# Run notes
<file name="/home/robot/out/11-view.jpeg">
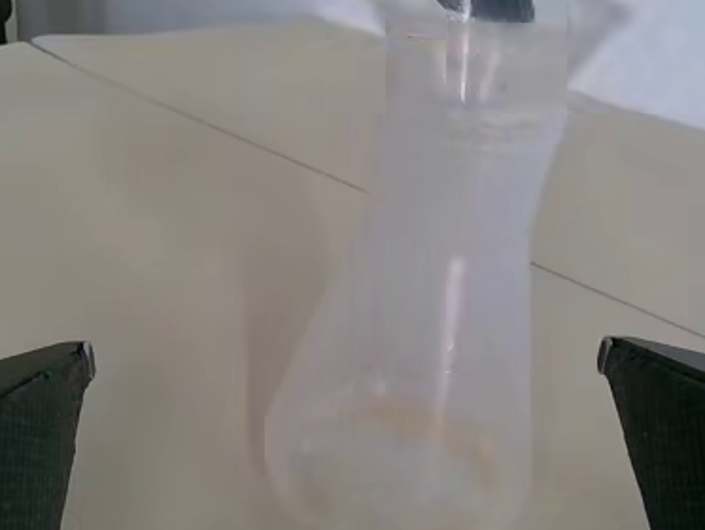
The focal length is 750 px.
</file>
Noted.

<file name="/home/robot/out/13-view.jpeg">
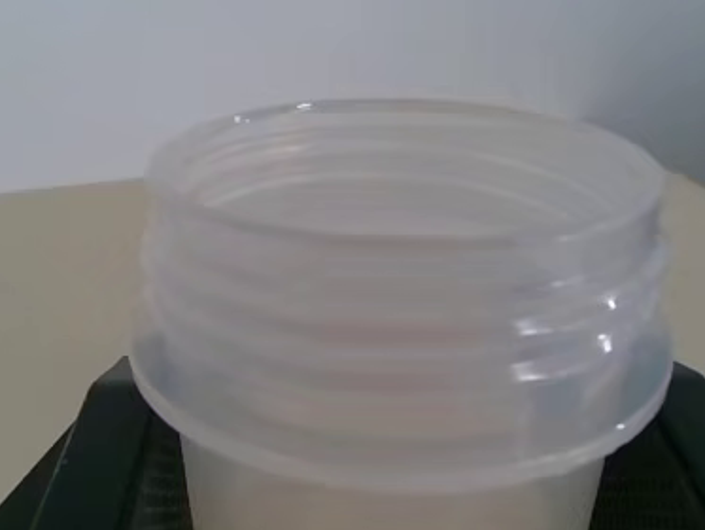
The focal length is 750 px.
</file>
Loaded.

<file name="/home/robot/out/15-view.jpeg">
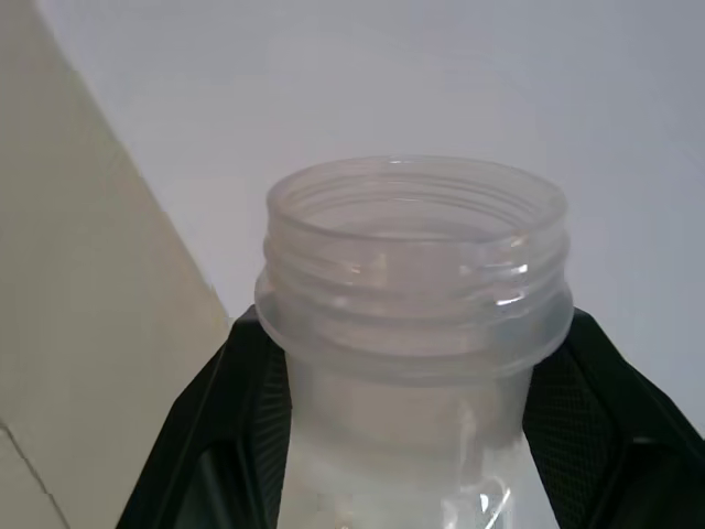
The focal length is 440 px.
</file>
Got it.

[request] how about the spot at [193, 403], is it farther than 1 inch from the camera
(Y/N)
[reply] Y
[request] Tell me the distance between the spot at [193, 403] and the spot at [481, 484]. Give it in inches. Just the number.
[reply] 2.4
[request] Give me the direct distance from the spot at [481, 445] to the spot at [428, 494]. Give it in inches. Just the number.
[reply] 0.7
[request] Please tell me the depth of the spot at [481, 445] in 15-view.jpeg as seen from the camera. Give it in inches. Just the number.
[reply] 3.2
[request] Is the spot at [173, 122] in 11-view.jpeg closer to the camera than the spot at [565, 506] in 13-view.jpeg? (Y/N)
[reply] N
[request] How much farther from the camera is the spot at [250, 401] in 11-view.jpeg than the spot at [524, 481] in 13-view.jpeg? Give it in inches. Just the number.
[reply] 6.7
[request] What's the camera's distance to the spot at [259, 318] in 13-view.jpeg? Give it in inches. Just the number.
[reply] 2.4
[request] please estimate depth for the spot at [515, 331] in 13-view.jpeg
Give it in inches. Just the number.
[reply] 2.5
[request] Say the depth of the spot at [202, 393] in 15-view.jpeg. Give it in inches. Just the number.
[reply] 2.5
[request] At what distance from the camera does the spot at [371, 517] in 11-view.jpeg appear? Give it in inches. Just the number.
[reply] 8.0
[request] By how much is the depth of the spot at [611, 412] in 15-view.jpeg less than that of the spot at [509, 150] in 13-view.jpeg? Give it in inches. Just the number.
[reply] 0.9
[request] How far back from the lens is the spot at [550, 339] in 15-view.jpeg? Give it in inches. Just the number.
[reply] 2.8
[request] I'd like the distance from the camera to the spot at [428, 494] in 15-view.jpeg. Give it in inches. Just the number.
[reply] 3.5
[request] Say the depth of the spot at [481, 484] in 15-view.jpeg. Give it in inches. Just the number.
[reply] 3.5
